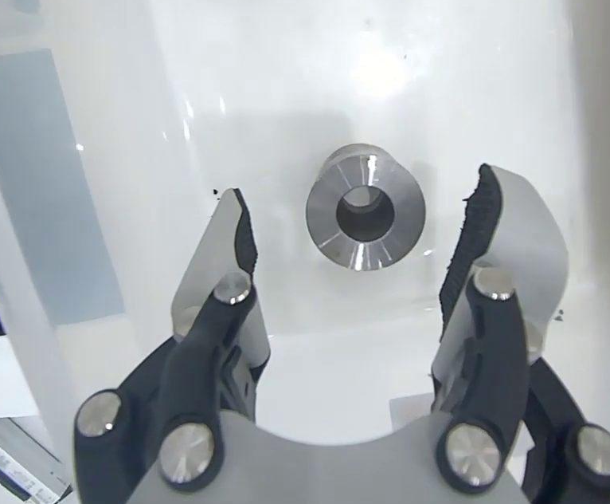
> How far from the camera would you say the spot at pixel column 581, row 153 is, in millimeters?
143 mm
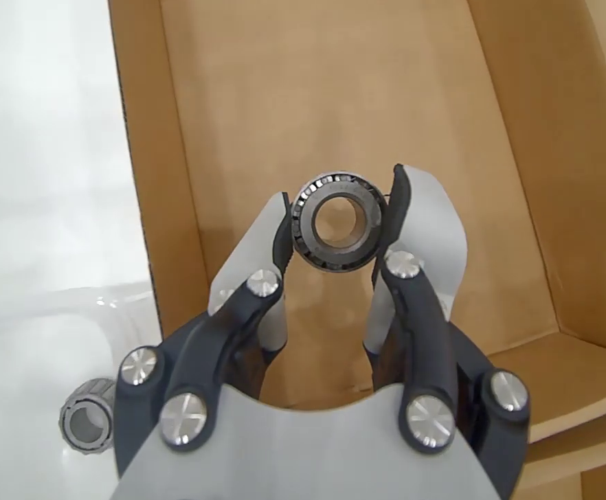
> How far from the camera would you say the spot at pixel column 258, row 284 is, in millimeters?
89 mm
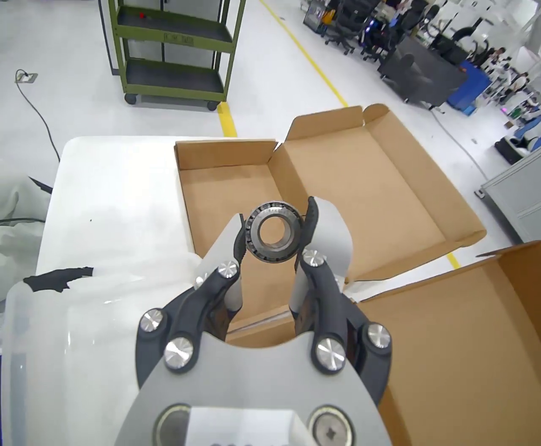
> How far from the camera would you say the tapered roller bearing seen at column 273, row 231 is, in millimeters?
389 mm
